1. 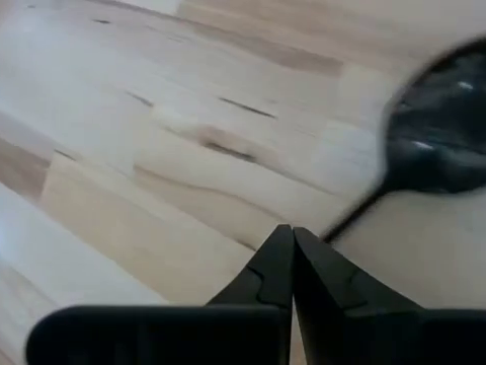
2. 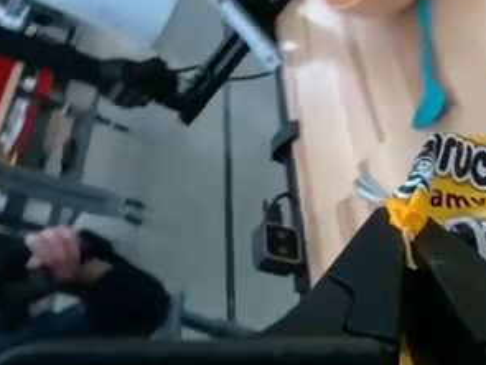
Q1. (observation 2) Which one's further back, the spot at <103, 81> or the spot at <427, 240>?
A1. spot at <103, 81>

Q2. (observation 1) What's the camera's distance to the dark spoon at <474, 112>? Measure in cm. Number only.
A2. 10.4

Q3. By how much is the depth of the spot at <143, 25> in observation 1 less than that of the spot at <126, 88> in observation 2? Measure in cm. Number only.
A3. 76.4

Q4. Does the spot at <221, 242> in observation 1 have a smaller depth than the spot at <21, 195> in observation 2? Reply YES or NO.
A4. YES

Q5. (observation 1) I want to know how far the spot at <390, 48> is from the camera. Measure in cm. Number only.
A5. 12.0

